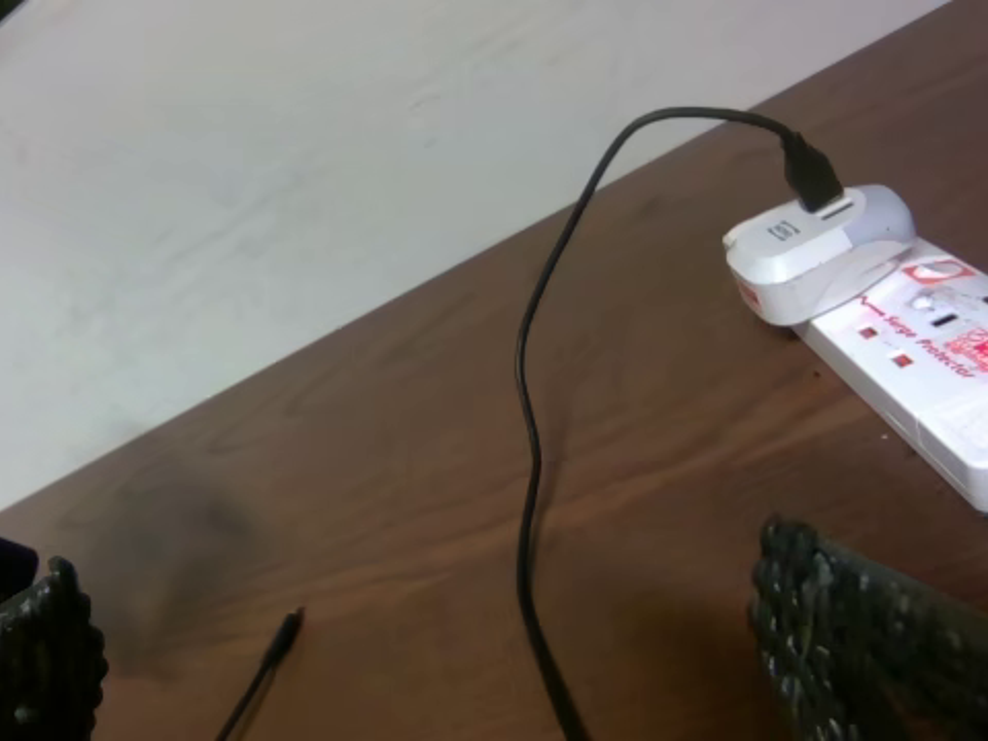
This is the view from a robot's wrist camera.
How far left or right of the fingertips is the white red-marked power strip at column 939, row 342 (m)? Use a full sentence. I need to move sideways to line up with the white red-marked power strip at column 939, row 342, and the move is 0.199 meters to the right.
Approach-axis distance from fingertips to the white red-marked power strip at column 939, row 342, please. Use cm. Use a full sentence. The gripper's remaining advance to be level with the white red-marked power strip at column 939, row 342 is 15.8 centimeters.
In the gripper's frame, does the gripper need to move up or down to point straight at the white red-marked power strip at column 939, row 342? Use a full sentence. For pointing at the white red-marked power strip at column 939, row 342, the required vertical shift in the gripper's frame is down.
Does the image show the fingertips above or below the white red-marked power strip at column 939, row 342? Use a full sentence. In the image, the fingertips are below the white red-marked power strip at column 939, row 342.
